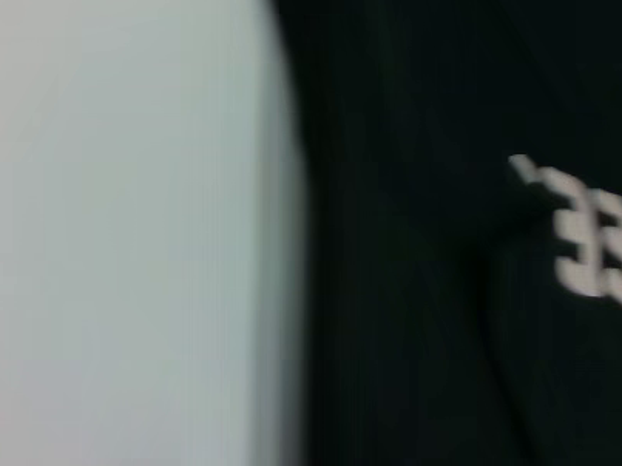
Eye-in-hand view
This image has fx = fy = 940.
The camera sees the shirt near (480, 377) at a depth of 0.297 meters.
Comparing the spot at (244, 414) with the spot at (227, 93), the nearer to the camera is the spot at (244, 414).
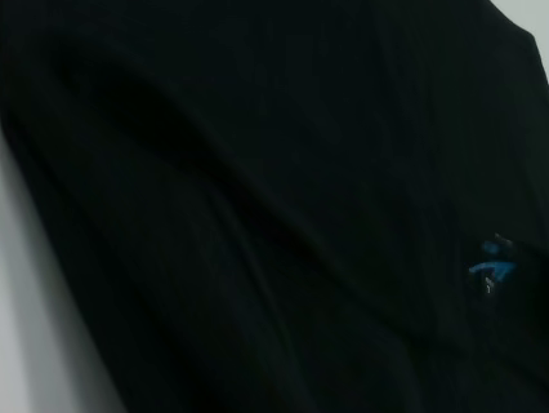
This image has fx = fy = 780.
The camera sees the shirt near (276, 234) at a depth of 0.292 meters.
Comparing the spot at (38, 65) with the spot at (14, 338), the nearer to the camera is the spot at (14, 338).
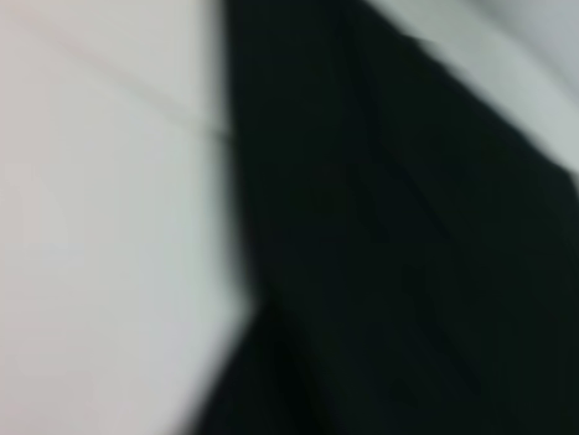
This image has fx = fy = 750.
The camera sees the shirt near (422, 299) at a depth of 0.421 meters.
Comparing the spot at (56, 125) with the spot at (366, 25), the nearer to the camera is the spot at (56, 125).
